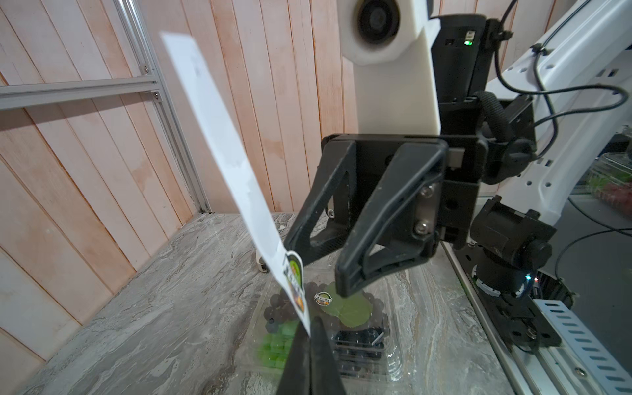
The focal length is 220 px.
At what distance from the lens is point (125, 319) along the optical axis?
0.42 m

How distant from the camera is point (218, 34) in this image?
1.831 feet

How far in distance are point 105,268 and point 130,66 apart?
1.520 ft

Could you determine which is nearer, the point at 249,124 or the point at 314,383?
the point at 314,383

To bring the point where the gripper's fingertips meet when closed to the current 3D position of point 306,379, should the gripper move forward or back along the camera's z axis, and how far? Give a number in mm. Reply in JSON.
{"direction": "back", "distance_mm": 32}

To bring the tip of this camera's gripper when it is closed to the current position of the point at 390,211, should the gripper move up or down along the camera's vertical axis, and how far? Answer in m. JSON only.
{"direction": "up", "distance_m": 0.046}

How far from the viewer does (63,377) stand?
346mm

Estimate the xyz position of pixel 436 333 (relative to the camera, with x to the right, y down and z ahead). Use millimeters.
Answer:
(191, 186, 335)

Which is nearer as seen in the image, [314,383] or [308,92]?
[314,383]

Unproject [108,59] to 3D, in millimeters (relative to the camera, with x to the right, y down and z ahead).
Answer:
(-466, -309, 512)

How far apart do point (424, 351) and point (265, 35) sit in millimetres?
683

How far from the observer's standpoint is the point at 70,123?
0.44m

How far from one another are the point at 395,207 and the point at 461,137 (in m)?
0.06

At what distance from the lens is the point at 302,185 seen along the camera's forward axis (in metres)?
0.70

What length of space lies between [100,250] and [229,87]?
47.8cm

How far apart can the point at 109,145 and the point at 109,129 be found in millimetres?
35

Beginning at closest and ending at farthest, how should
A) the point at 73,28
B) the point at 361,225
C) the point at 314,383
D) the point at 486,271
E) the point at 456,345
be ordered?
the point at 314,383
the point at 361,225
the point at 456,345
the point at 486,271
the point at 73,28

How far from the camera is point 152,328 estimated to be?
400mm

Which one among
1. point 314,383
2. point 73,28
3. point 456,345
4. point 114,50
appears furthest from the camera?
point 114,50

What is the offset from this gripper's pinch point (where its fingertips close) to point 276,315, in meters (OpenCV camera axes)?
(-0.048, 0.097, 0.213)

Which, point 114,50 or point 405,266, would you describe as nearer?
point 405,266

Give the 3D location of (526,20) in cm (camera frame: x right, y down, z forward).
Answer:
(45.5, -35.9, 46.6)

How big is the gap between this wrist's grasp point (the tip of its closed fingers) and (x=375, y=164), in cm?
9.0

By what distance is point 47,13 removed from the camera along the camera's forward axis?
0.41 metres

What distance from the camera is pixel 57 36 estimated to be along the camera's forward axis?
1.390 feet

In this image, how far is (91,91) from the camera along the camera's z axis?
456mm

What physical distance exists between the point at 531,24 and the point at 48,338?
1105 mm
